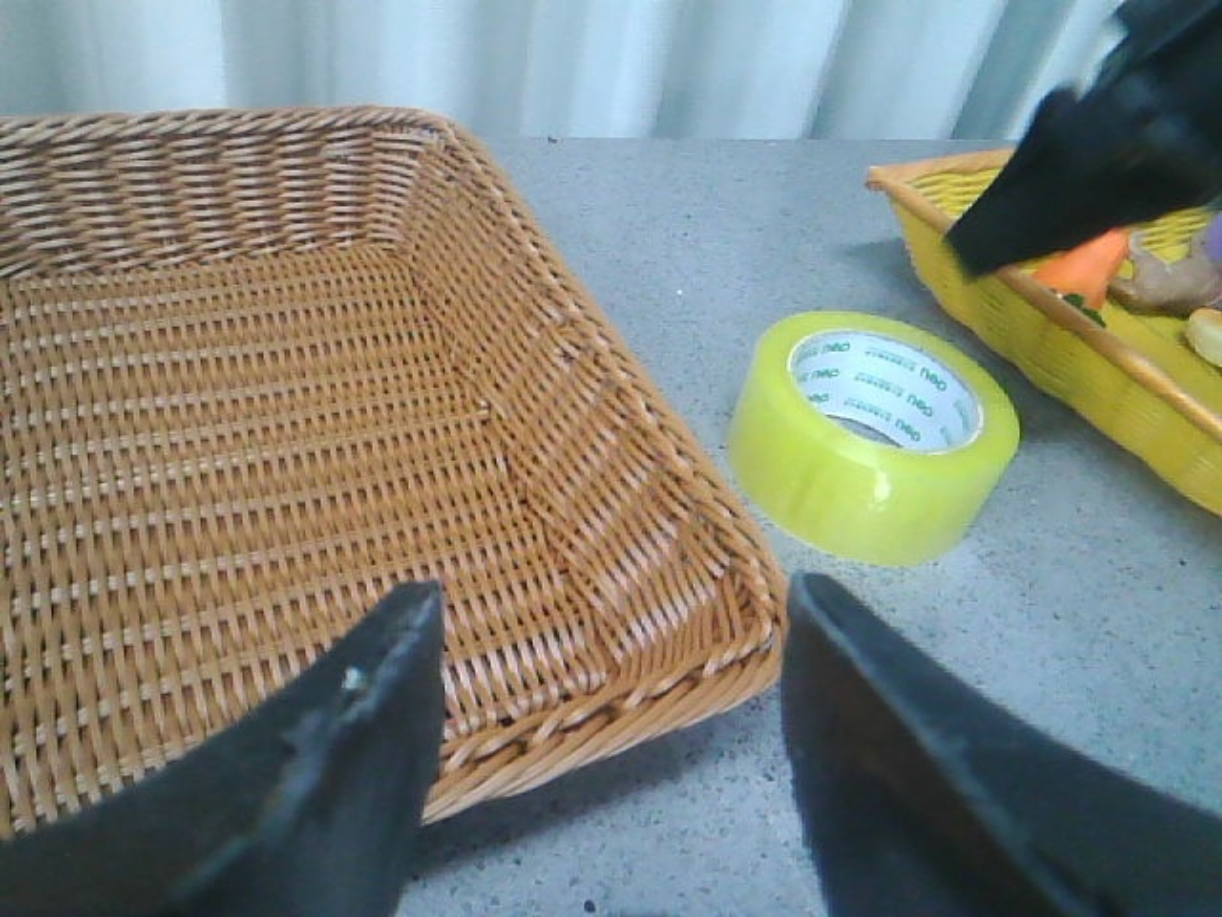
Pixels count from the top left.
Prompt: What's the actual width across the tape? (Unit: centimeters)
Response: The tape is approximately 10 centimeters in width.

Prompt: Camera-to-tape range? (Unit: centimeters)
Response: Along the camera's viewing axis, the tape is 43 centimeters out.

Prompt: What's the z-distance of the brown basket seen at <312, 373> from the camera? (Unit: centimeters)
Response: The brown basket seen at <312, 373> appears at a camera distance of 37 centimeters.

Prompt: At what distance from the camera does the yellow basket seen at <1131, 373> appear? (Unit: centimeters)
Response: In camera coordinates, the yellow basket seen at <1131, 373> has a depth of 40 centimeters.

